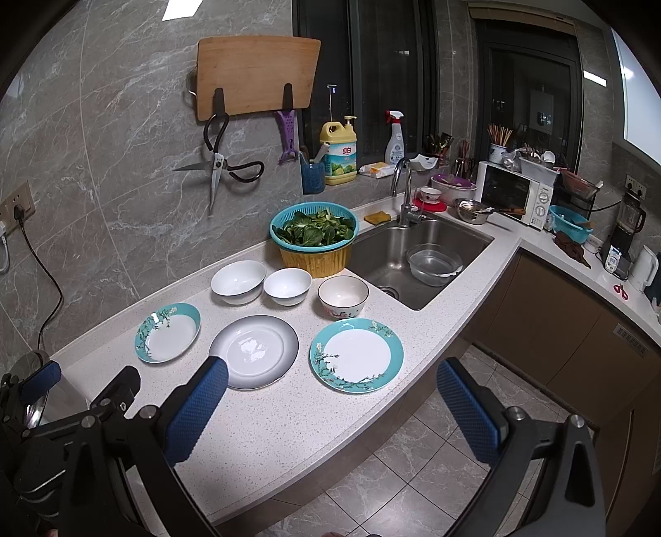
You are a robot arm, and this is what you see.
Report the point-to-point distance between the cutting board at pixel 256,76 and the spot at 204,451. In millimetres, please. No need to be exact. Return JSON.
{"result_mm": 827}

Guess how far the cutting board at pixel 256,76 is from the lens. In millimetres, please. No need to be exact. Return JSON.
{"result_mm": 458}

How far into the scene is the spot at 394,186, counting from the camera? In millimetres, please. No need to be exact. Return JSON.
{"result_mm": 1042}

Can you tell how far the spot at 447,333 is from the camera? In millimetres, please. No need to be exact. Return JSON.
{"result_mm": 523}

